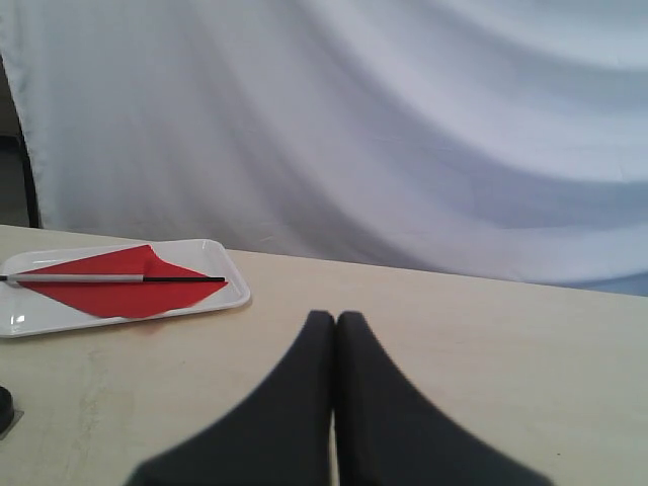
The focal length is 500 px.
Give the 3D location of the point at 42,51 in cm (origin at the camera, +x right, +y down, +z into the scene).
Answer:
(-60.1, -36.8, 107.9)

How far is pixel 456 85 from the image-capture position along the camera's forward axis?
1.097 m

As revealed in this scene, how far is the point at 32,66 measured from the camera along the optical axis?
1095mm

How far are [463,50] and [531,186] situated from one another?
364 mm

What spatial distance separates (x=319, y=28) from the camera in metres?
1.046

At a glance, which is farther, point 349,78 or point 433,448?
point 349,78

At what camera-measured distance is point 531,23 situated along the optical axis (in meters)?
1.047

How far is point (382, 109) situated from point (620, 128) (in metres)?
0.538

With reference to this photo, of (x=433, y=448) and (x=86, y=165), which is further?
(x=86, y=165)

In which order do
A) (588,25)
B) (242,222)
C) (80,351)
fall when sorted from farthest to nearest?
(242,222) → (588,25) → (80,351)

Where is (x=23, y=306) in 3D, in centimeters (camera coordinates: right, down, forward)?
(-31.2, 8.7, 52.7)

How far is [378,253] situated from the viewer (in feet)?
4.112

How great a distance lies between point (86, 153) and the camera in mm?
1186

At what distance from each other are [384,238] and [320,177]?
0.220 meters

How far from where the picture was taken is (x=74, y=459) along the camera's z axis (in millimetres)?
361

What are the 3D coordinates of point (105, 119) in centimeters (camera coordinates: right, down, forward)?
(-49.3, -23.4, 114.4)

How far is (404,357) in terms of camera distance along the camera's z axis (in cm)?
51.1

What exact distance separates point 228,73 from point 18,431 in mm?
851

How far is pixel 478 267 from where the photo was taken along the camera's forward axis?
4.185 ft

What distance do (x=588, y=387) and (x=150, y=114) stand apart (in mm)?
998

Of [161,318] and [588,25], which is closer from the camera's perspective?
[161,318]

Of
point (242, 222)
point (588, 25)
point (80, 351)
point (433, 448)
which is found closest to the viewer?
point (433, 448)

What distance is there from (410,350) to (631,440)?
0.666ft
